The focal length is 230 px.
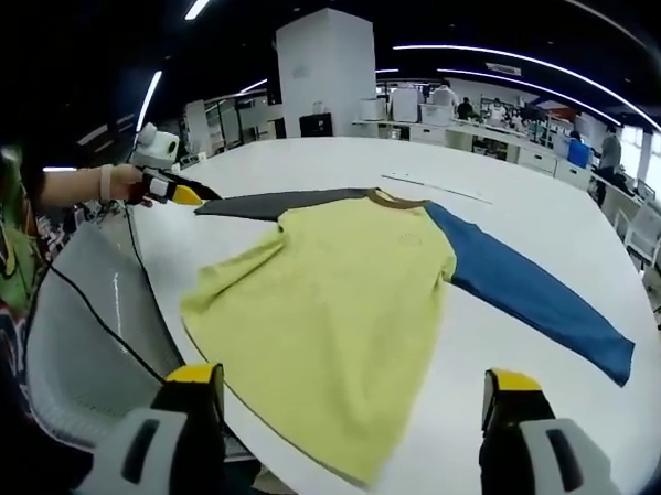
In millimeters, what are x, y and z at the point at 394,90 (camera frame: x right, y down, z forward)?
(644, -1715, 2040)

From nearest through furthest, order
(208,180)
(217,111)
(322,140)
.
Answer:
(208,180) < (322,140) < (217,111)

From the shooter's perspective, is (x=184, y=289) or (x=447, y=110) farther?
(x=447, y=110)

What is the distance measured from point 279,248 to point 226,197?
1.201 ft

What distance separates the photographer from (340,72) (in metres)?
2.39

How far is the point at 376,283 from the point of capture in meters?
0.26

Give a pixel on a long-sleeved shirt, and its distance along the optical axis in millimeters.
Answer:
[338,298], 246 millimeters

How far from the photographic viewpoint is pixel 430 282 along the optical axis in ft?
0.79

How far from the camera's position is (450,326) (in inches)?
7.67

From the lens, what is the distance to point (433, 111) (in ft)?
6.28

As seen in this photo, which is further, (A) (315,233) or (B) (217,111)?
(B) (217,111)

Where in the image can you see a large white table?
(557, 216)

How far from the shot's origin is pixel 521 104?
3.20 meters

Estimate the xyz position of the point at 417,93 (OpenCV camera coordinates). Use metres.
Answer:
(0.860, -1.639, 1.920)

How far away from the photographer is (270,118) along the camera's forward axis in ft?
10.73

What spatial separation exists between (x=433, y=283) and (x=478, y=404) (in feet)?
0.46

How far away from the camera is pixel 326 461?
11.2 cm

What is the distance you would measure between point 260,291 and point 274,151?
104.9 centimetres

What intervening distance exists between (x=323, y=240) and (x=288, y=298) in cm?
11.6
